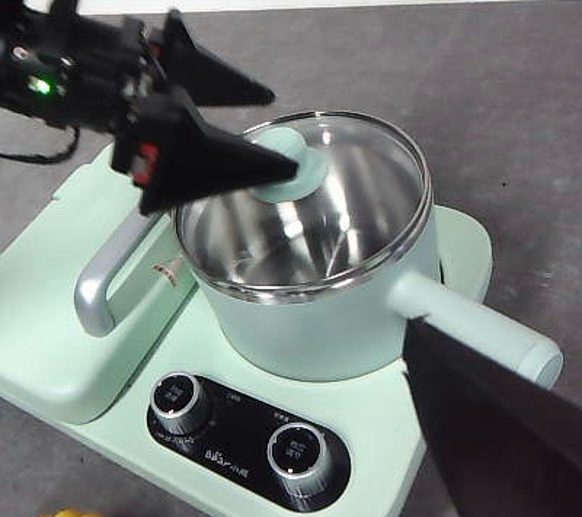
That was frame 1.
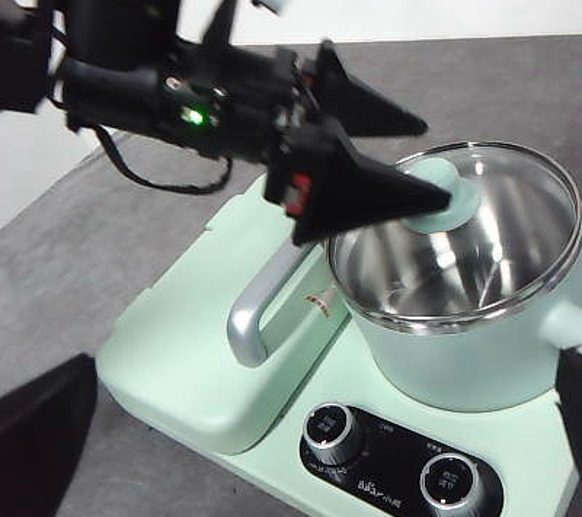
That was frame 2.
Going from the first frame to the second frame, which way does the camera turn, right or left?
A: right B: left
B
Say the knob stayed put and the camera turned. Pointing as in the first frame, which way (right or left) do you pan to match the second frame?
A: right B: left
B
